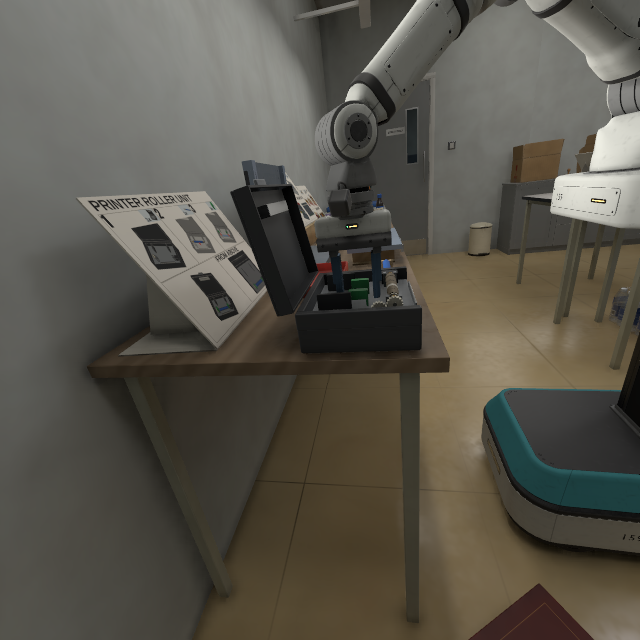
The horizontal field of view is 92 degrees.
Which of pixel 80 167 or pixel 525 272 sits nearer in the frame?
pixel 80 167

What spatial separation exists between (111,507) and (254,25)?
194.6 centimetres

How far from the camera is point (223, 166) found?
1.085 m

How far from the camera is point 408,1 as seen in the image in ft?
10.726

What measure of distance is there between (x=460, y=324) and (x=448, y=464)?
4.200ft

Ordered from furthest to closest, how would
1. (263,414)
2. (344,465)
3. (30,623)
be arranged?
(263,414) > (344,465) > (30,623)

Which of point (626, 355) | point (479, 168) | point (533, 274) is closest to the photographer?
point (626, 355)

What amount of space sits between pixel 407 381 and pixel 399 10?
4476 millimetres

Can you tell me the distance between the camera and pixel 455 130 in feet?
11.996

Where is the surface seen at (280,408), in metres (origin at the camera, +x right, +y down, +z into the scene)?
(-0.198, 0.443, 1.548)

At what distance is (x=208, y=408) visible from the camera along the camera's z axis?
0.918m

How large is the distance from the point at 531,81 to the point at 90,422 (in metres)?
4.801

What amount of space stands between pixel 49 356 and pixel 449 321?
2.271m

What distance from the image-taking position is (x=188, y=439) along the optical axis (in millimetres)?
819

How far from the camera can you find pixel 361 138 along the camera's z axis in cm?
39.6

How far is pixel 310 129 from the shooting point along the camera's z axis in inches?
105.08

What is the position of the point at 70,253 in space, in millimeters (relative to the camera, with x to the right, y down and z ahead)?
(-426, -114, 529)

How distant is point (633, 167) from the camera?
2.019ft

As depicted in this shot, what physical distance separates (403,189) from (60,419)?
4232 millimetres

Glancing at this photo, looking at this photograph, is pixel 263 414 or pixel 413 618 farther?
pixel 263 414

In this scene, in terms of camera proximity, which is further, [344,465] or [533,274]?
[533,274]

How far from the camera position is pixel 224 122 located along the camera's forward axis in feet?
3.638

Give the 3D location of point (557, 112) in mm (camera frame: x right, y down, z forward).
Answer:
(2641, -2308, 3444)
